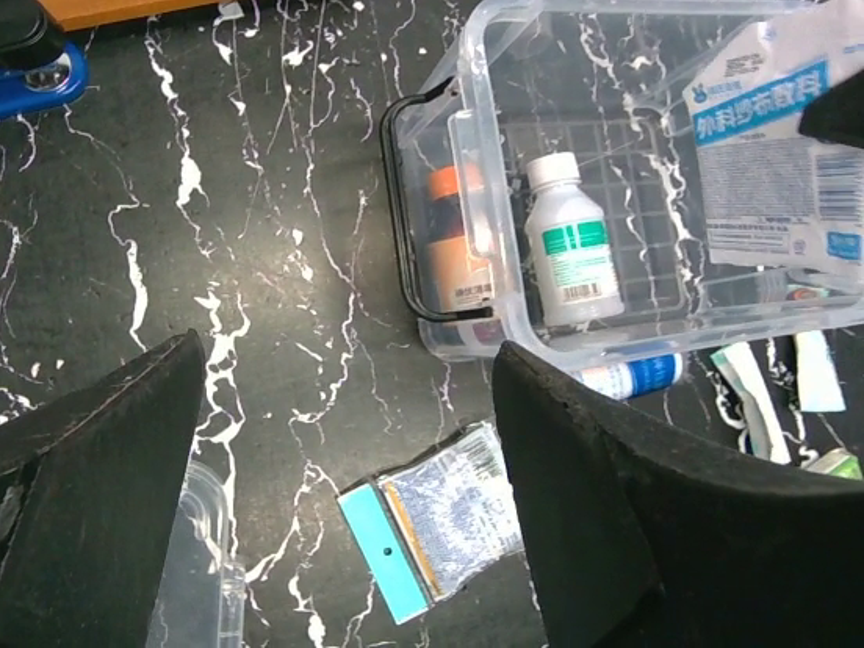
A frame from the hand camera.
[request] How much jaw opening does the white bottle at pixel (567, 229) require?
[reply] 4.2 cm
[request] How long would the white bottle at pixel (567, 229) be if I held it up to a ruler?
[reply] 9.8 cm
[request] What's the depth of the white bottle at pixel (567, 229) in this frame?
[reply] 34.6 cm
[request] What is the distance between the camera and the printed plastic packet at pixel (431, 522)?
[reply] 33.8 cm
